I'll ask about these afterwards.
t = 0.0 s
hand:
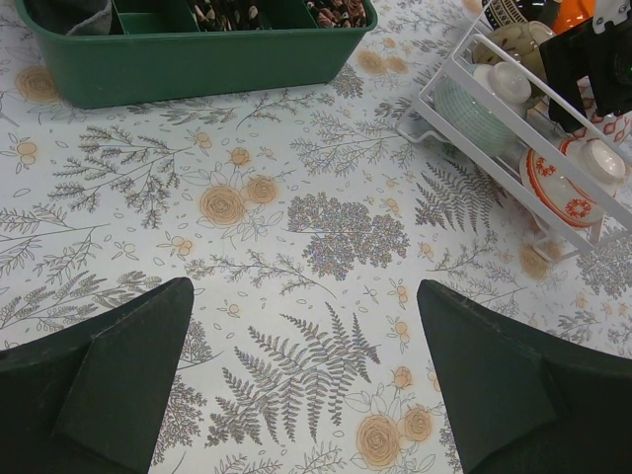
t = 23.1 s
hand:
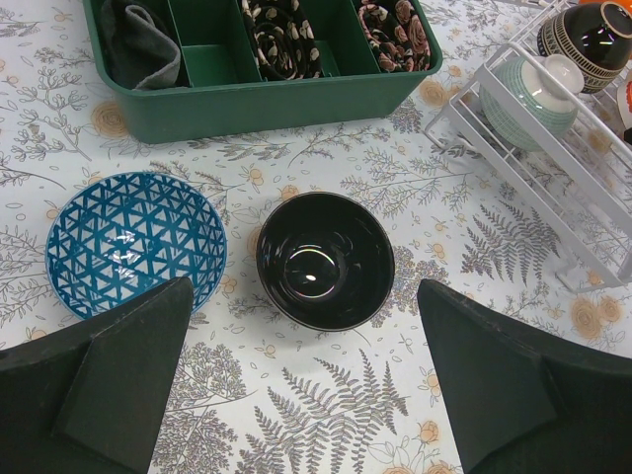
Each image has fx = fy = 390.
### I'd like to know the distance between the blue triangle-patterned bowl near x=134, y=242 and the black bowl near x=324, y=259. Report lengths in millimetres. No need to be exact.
about 161 millimeters

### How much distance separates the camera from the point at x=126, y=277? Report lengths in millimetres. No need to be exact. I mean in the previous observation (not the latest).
about 292 millimeters

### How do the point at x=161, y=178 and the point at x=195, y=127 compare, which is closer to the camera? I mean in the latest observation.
the point at x=161, y=178

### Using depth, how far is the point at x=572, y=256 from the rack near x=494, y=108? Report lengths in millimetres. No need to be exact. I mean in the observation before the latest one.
about 200 millimeters

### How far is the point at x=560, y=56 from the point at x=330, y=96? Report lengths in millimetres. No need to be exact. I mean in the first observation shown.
about 235 millimeters

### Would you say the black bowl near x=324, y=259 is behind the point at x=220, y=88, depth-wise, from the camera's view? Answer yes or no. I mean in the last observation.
yes

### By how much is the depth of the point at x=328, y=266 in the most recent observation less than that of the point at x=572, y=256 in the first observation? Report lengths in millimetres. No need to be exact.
97 millimeters

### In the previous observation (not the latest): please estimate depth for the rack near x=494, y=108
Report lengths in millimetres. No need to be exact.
about 389 millimeters

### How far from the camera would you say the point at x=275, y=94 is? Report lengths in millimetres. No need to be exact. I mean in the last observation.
about 324 millimeters

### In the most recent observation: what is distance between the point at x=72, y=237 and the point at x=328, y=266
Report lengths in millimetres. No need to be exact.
about 201 millimeters

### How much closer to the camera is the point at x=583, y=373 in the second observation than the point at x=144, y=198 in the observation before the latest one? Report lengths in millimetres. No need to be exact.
258 millimeters

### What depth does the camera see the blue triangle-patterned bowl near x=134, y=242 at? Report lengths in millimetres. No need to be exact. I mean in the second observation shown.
about 312 millimeters

